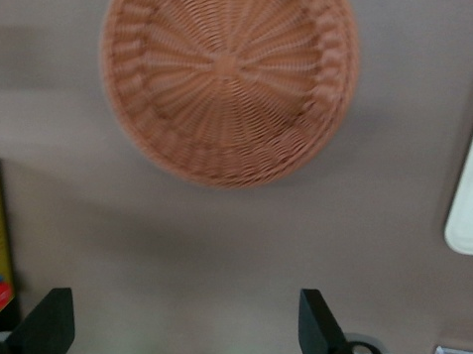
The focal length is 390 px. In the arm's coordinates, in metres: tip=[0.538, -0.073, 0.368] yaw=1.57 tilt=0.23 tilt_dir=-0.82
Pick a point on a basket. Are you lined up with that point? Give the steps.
Basket: at (229, 53)
Going straight down, the gripper lands at: (252, 125)
Gap right in the image ≈ -0.029 m
Gap up in the image ≈ 0.090 m
Image right, in the arm's axes = (cos(yaw), sin(yaw)) = (cos(1.57), sin(1.57)) = (0.001, 1.000)
Image up, in the arm's axes = (-sin(yaw), cos(yaw)) = (-1.000, 0.001)
Move = gap right × image right + gap up × image up = -0.029 × (0.001, 1.000) + 0.090 × (-1.000, 0.001) = (-0.090, -0.029) m
Goal = tip + move = (0.538, -0.073) + (-0.090, -0.029) = (0.448, -0.102) m
Distance to move = √((-0.090)² + (-0.029)²) = 0.095 m
Lined up (within 0.02 m)? 0.095 ≥ 0.02, so no
